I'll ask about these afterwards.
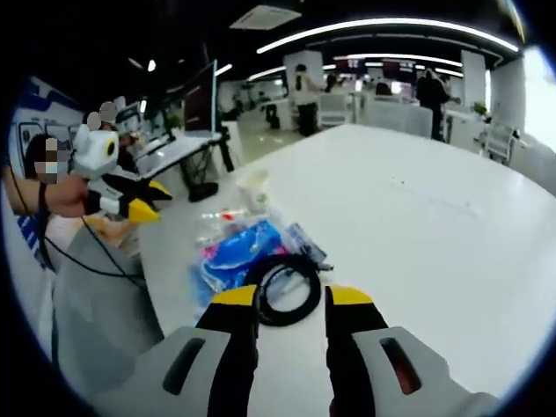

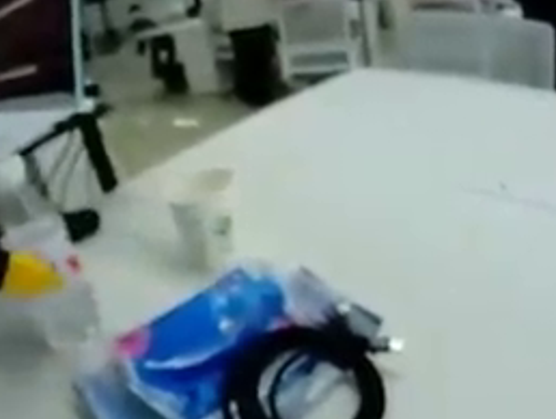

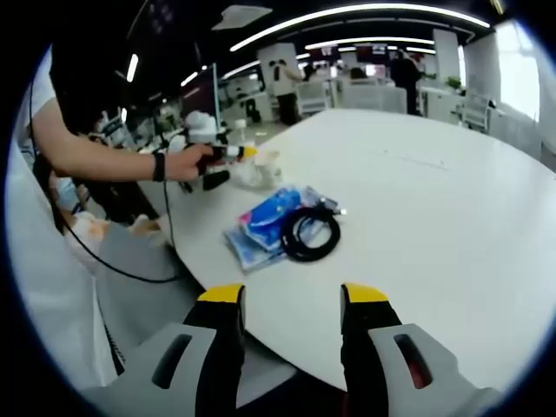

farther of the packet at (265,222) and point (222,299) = packet at (265,222)
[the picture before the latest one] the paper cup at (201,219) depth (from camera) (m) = 0.41
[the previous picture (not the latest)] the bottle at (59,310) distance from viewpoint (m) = 0.31
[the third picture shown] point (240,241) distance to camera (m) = 0.32
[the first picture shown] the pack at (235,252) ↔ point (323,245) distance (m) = 0.15
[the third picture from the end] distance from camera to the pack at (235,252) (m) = 0.28
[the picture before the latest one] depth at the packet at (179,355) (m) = 0.29
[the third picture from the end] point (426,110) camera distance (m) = 0.67
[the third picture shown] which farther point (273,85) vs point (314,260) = point (273,85)
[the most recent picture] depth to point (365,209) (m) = 0.35
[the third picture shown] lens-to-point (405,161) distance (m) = 0.44
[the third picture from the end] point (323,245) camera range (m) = 0.30
